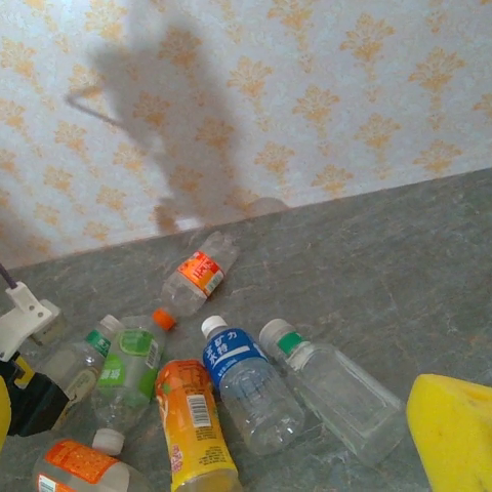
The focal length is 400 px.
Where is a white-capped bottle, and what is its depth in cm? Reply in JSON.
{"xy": [124, 390], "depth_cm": 45.4}
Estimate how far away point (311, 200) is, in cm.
62.9
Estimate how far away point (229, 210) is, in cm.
66.9
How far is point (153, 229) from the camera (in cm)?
72.4
